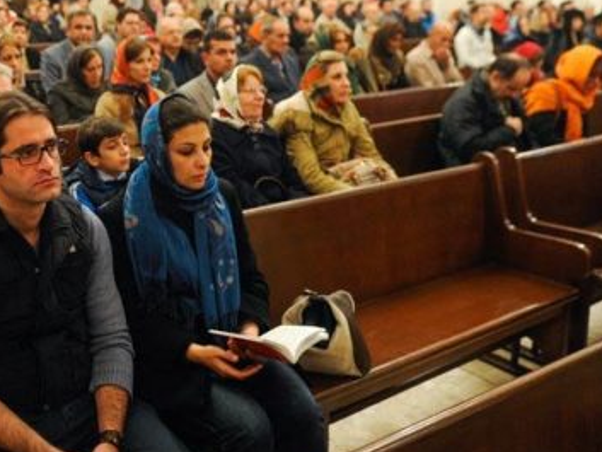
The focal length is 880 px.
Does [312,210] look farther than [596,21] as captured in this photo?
No

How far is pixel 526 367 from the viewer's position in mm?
4015

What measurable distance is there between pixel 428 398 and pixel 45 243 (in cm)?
207

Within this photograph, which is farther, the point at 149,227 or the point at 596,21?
the point at 596,21

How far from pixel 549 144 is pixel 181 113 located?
348 cm

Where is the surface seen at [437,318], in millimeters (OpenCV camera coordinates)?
(496, 337, 3277)

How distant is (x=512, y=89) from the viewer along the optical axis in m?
4.83

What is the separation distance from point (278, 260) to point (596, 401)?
1.39 m

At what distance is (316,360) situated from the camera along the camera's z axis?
8.81ft

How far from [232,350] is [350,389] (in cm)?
54

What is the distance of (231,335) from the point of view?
2.18 metres

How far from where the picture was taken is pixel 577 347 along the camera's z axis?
3643 mm

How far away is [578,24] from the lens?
944 centimetres

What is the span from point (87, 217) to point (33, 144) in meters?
0.28

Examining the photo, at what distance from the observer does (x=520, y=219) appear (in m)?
3.89

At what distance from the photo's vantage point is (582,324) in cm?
362

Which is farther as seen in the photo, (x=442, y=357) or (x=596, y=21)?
(x=596, y=21)

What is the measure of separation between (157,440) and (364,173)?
7.51ft

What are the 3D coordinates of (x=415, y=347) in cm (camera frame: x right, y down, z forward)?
(38, 41, 301)

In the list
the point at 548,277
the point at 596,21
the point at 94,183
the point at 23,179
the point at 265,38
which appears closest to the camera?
the point at 23,179

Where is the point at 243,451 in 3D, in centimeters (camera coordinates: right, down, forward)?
(-15, 58, 225)

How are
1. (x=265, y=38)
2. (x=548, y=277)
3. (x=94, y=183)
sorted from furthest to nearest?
(x=265, y=38), (x=548, y=277), (x=94, y=183)

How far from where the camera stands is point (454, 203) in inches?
148
